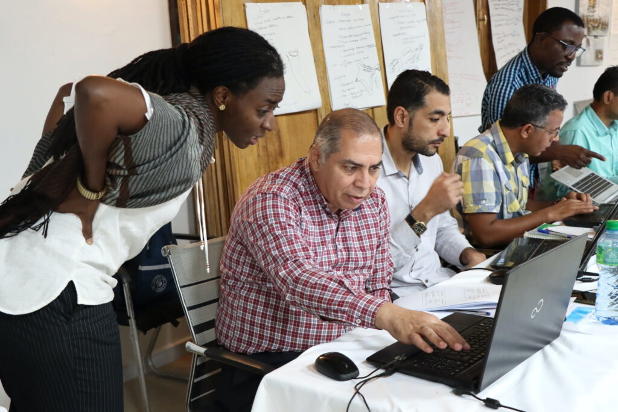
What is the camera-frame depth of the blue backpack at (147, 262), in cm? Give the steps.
Edges: (114, 304), (176, 242)
Physical size parallel to the image plane ≈ 34.6 cm
Size in pixels = √((176 − 114)² + (304 − 242)²) = 88 px
Focal length ≈ 600 px
Distance = focal length × physical size ÷ size in pixels = 600 × 34.6 ÷ 88 = 235.9 cm
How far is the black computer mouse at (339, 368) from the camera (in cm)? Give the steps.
Edges: (317, 357), (357, 377)
Physical size parallel to the image plane ≈ 8.3 cm
Size in pixels = √((357 − 317)² + (377 − 357)²) = 45 px
Distance = focal length × physical size ÷ size in pixels = 600 × 8.3 ÷ 45 = 110.7 cm
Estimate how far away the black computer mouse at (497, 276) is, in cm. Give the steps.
Edges: (488, 276), (506, 276)
Physical size parallel to the image plane ≈ 5.0 cm
Size in pixels = 506 − 488 = 18 px
Distance = focal length × physical size ÷ size in pixels = 600 × 5.0 ÷ 18 = 166.7 cm
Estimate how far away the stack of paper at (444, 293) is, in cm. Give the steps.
Edges: (394, 301), (498, 299)
Physical size parallel to the image plane ≈ 26.9 cm
Size in pixels = √((498 − 394)² + (301 − 299)²) = 104 px
Distance = focal length × physical size ÷ size in pixels = 600 × 26.9 ÷ 104 = 155.2 cm
